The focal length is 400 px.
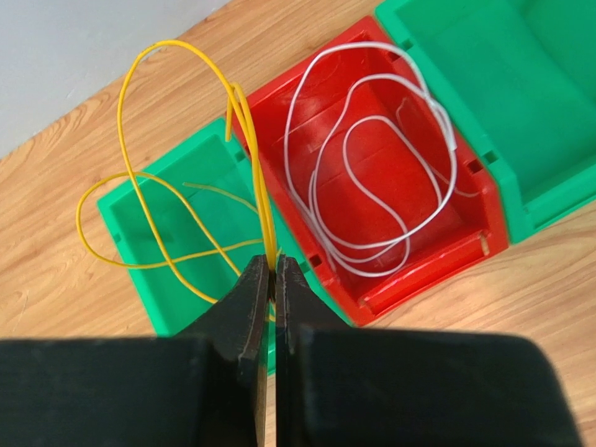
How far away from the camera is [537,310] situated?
0.999ft

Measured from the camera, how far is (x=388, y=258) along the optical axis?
32.4 cm

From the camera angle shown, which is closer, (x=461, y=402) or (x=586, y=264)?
(x=461, y=402)

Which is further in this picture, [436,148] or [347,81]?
[347,81]

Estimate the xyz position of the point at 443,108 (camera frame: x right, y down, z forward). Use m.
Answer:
(0.089, -0.071, 0.250)

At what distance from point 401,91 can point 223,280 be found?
0.687 ft

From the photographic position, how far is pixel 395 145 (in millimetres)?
333

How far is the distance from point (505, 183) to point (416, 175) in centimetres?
8.9

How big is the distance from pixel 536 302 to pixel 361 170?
163 millimetres

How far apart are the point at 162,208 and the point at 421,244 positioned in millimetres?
220

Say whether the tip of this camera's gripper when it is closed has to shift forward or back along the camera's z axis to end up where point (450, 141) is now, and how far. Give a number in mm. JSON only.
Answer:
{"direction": "forward", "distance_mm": 99}

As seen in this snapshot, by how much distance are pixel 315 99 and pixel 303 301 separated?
250 millimetres

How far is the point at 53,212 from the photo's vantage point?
0.398 meters

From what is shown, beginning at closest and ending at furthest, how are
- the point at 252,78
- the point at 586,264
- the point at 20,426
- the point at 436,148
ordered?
the point at 20,426, the point at 436,148, the point at 586,264, the point at 252,78

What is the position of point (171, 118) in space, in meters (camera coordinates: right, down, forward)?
(-0.123, -0.102, 0.380)

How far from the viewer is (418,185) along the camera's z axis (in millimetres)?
325

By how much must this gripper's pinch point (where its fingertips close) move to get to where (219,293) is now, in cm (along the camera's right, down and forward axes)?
(-5.9, 4.5, 20.0)

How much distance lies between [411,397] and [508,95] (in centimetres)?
34.6

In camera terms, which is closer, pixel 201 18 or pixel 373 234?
pixel 373 234

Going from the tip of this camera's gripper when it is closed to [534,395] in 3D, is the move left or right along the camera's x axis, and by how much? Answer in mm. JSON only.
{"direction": "right", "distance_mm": 29}

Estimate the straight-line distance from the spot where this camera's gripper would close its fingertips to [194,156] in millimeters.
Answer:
175

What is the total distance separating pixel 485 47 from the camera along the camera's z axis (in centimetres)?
32.6

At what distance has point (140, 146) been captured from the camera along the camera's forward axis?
38.4cm

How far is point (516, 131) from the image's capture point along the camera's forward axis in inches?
12.47

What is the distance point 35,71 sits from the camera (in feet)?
1.114

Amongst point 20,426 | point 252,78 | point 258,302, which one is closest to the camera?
point 20,426

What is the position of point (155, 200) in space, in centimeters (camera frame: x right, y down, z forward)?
(-11.9, -1.9, 32.5)
